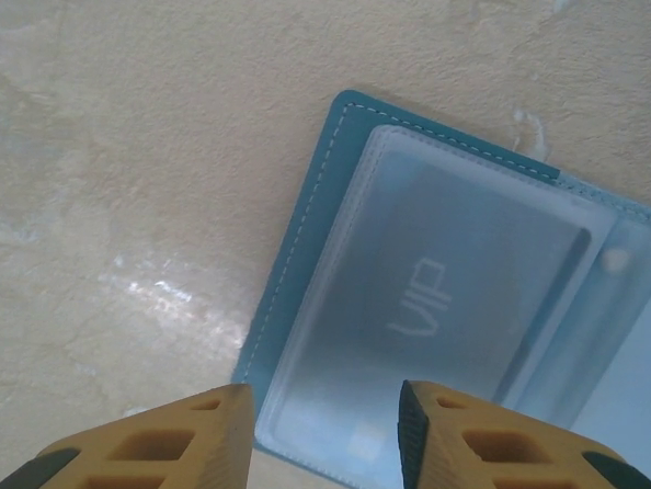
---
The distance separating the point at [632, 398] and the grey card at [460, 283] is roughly 5.5 cm.
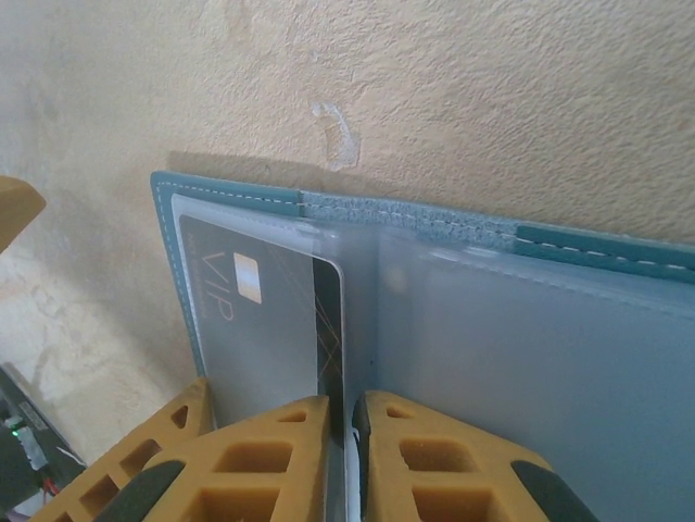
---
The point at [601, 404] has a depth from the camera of 6.2 cm.
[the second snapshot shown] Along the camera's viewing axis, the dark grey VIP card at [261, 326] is 10.5 cm out.
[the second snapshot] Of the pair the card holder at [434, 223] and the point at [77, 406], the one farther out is the point at [77, 406].
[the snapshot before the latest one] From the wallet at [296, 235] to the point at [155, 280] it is 4.6 cm.
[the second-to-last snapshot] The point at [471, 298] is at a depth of 10.9 cm.
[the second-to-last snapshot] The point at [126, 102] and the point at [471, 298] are 10.7 cm apart.
